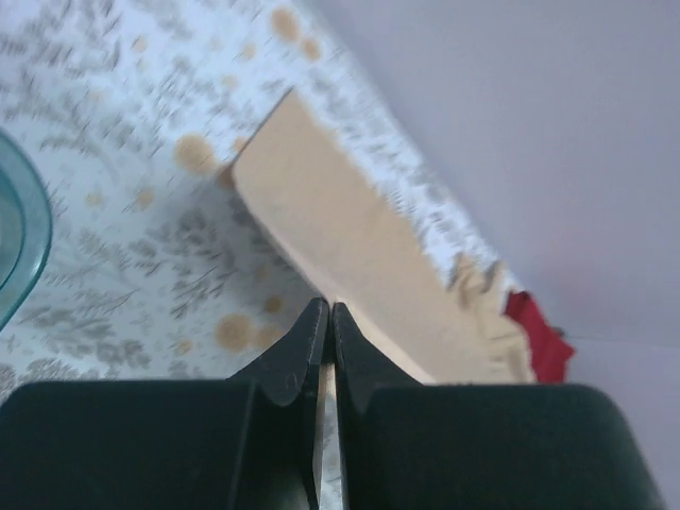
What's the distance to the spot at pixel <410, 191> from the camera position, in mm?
Roughly 563 millimetres
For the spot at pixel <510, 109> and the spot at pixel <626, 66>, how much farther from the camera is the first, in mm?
Roughly 102 millimetres
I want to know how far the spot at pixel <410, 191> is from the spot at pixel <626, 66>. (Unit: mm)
Roughly 263 millimetres
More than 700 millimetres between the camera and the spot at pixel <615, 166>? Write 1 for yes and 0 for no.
0
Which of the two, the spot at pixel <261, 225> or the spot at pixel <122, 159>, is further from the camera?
The spot at pixel <261, 225>
